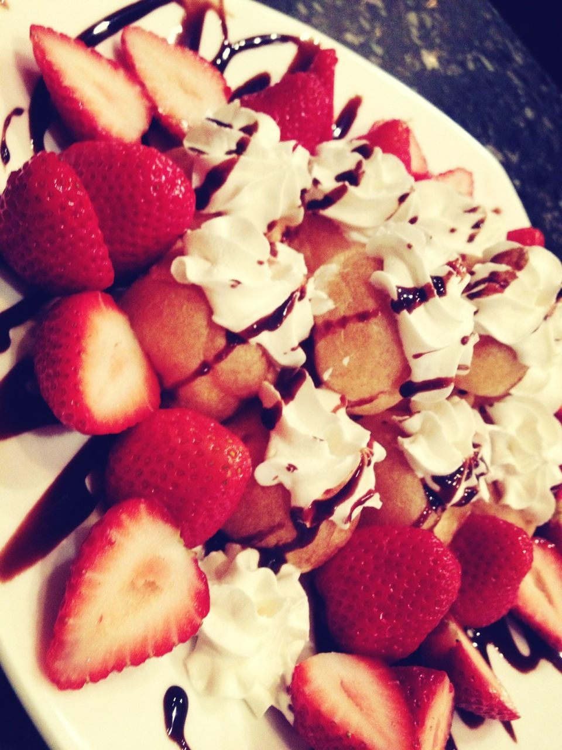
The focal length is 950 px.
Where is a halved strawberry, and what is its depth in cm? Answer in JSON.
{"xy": [126, 596], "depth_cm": 19.6}
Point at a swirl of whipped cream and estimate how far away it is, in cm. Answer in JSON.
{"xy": [425, 308], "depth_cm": 23.6}
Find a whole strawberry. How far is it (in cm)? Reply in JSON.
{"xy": [182, 469], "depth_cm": 20.9}
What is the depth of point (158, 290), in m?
0.23
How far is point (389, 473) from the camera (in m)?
0.26
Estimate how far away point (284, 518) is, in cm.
23.2
